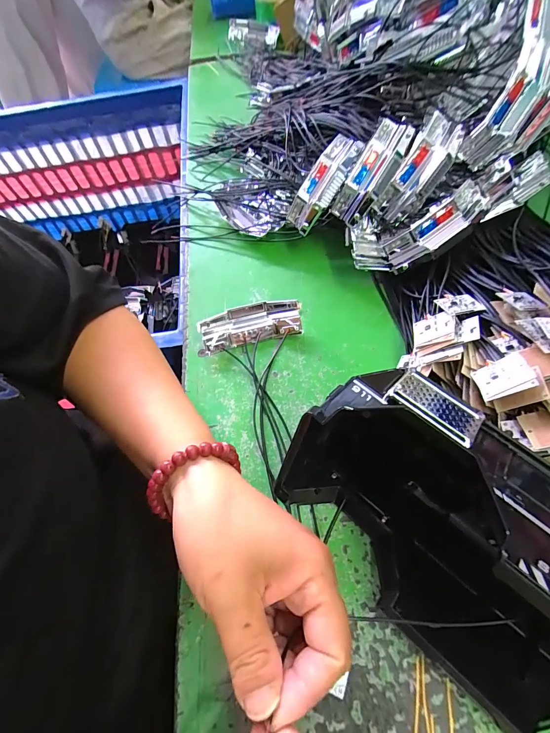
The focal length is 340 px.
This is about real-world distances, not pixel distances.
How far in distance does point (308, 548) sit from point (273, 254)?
12.44 inches

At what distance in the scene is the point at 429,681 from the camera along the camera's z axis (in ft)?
0.700

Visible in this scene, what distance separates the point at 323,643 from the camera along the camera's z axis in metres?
0.153

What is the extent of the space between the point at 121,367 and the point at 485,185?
1.133 ft

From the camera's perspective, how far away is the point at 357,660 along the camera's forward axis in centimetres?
22.1

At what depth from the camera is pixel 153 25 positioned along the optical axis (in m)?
1.082

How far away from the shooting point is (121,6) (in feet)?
3.726

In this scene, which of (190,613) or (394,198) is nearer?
(190,613)

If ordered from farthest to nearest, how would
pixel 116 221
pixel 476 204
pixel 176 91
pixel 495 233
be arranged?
1. pixel 116 221
2. pixel 176 91
3. pixel 495 233
4. pixel 476 204

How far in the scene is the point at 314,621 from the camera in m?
0.157

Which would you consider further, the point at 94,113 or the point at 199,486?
the point at 94,113

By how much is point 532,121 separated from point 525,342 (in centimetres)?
21.4

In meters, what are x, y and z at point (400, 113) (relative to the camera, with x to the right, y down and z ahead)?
(0.131, -0.264, 0.359)

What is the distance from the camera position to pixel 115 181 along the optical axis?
834 mm

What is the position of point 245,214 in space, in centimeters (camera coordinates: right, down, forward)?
(-3.6, -18.4, 41.7)

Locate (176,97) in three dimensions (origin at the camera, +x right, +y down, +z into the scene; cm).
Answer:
(-19.8, -54.5, 69.5)

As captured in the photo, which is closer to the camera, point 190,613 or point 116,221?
point 190,613

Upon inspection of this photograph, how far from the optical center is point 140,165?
0.808 metres

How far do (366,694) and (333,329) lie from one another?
0.276 meters

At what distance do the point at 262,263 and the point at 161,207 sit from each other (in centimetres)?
63.1

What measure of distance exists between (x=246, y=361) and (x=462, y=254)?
0.238m

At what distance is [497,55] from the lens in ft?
1.002

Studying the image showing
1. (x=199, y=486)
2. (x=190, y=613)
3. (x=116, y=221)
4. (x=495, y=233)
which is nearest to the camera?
(x=199, y=486)
